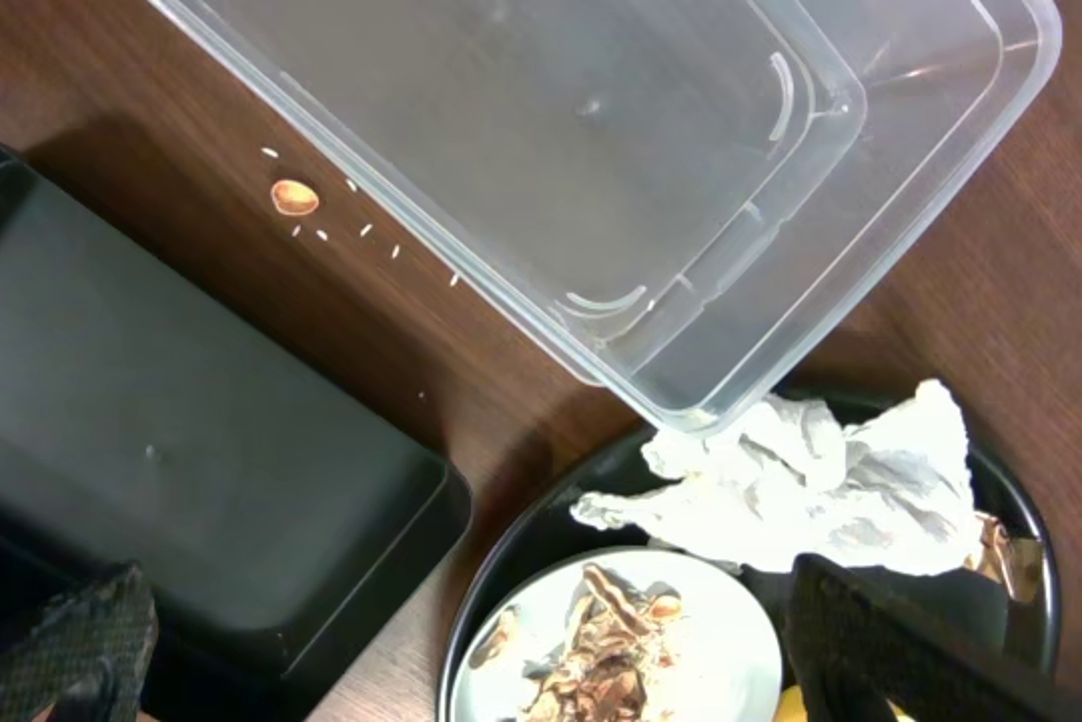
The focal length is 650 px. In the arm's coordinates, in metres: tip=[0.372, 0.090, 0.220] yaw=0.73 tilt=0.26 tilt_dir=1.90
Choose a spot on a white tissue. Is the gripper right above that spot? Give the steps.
White tissue: pixel (800, 484)
Where the gripper would land: (425, 330)
Gap right in the picture ≈ 0.182 m
Gap up in the picture ≈ -0.071 m
Picture right, in the arm's axes = (cos(yaw), sin(yaw)) = (cos(0.73), sin(0.73)) = (0.745, 0.667)
Picture up, in the arm's axes = (-sin(yaw), cos(yaw)) = (-0.667, 0.745)
Move = gap right × picture right + gap up × picture up = 0.182 × (0.745, 0.667) + (-0.071) × (-0.667, 0.745) = (0.183, 0.068) m
New position = tip + move = (0.372, 0.090) + (0.183, 0.068) = (0.555, 0.158) m
Distance to move = √(0.183² + 0.068²) = 0.195 m
Lined up (within 0.02 m)? 0.195 ≥ 0.02, so no
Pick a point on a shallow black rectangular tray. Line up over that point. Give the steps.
Shallow black rectangular tray: pixel (83, 428)
Where the gripper would land: (425, 330)
Gap right in the picture ≈ -0.165 m
Gap up in the picture ≈ -0.047 m
Picture right, in the arm's axes = (cos(yaw), sin(yaw)) = (cos(0.73), sin(0.73)) = (0.745, 0.667)
Picture up, in the arm's axes = (-sin(yaw), cos(yaw)) = (-0.667, 0.745)
Move = gap right × picture right + gap up × picture up = -0.165 × (0.745, 0.667) + (-0.047) × (-0.667, 0.745) = (-0.092, -0.145) m
New position = tip + move = (0.372, 0.090) + (-0.092, -0.145) = (0.280, -0.055) m
Distance to move = √((-0.092)² + (-0.145)²) = 0.172 m
Already lined up (within 0.02 m)? 0.172 ≥ 0.02, so no
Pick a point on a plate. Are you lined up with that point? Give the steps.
Plate: pixel (728, 682)
Where the gripper would land: (425, 330)
Gap right in the picture ≈ 0.171 m
Gap up in the picture ≈ -0.202 m
Picture right, in the arm's axes = (cos(yaw), sin(yaw)) = (cos(0.73), sin(0.73)) = (0.745, 0.667)
Picture up, in the arm's axes = (-sin(yaw), cos(yaw)) = (-0.667, 0.745)
Move = gap right × picture right + gap up × picture up = 0.171 × (0.745, 0.667) + (-0.202) × (-0.667, 0.745) = (0.262, -0.036) m
New position = tip + move = (0.372, 0.090) + (0.262, -0.036) = (0.634, 0.054) m
Distance to move = √(0.262² + (-0.036)²) = 0.264 m
Lined up (within 0.02 m)? 0.264 ≥ 0.02, so no
